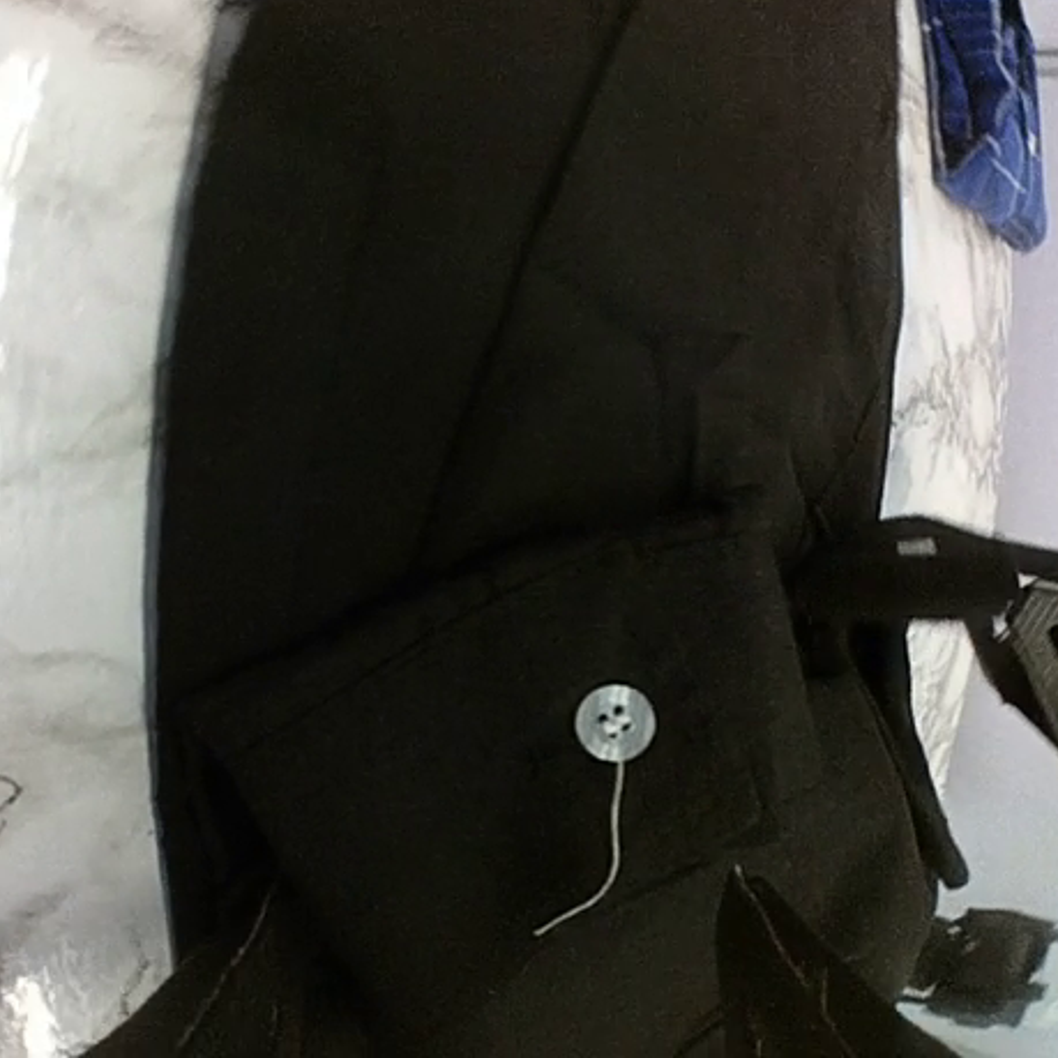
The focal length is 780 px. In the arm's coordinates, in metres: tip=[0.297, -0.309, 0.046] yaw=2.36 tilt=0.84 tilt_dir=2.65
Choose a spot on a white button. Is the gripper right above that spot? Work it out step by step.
White button: pixel (614, 718)
Spot straight below the gripper: (463, 896)
Error right in the image ≈ 0.028 m
Error up in the image ≈ 0.018 m
Image right, in the arm's axes = (cos(yaw), sin(yaw)) = (cos(2.36), sin(2.36)) = (-0.710, 0.704)
Image up, in the arm's axes = (-sin(yaw), cos(yaw)) = (-0.704, -0.710)
Move = error right * image right + error up * image up = 0.028 * (-0.710, 0.704) + 0.018 * (-0.704, -0.710) = (-0.033, 0.007) m
Target = tip + move = (0.297, -0.309) + (-0.033, 0.007) = (0.264, -0.302) m
Length of the move = sqrt((-0.033)^2 + 0.007^2) = 0.034 m
Lined up (within 0.02 m)? 0.034 >= 0.02, so no
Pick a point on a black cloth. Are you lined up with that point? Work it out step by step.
Black cloth: pixel (531, 365)
Spot straight below the gripper: (463, 896)
Error right in the image ≈ 0.033 m
Error up in the image ≈ 0.069 m
Image right, in the arm's axes = (cos(yaw), sin(yaw)) = (cos(2.36), sin(2.36)) = (-0.710, 0.704)
Image up, in the arm's axes = (-sin(yaw), cos(yaw)) = (-0.704, -0.710)
Move = error right * image right + error up * image up = 0.033 * (-0.710, 0.704) + 0.069 * (-0.704, -0.710) = (-0.072, -0.026) m
Target = tip + move = (0.297, -0.309) + (-0.072, -0.026) = (0.225, -0.335) m
Length of the move = sqrt((-0.072)^2 + (-0.026)^2) = 0.077 m
Lined up (within 0.02 m)? 0.077 >= 0.02, so no
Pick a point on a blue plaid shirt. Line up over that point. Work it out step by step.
Blue plaid shirt: pixel (978, 38)
Spot straight below the gripper: (463, 896)
Error right in the image ≈ 0.340 m
Error up in the image ≈ 0.237 m
Image right, in the arm's axes = (cos(yaw), sin(yaw)) = (cos(2.36), sin(2.36)) = (-0.710, 0.704)
Image up, in the arm's axes = (-sin(yaw), cos(yaw)) = (-0.704, -0.710)
Move = error right * image right + error up * image up = 0.340 * (-0.710, 0.704) + 0.237 * (-0.704, -0.710) = (-0.408, 0.071) m
Target = tip + move = (0.297, -0.309) + (-0.408, 0.071) = (-0.111, -0.238) m
Length of the move = sqrt((-0.408)^2 + 0.071^2) = 0.414 m
Lined up already (within 0.02 m)? 0.414 >= 0.02, so no
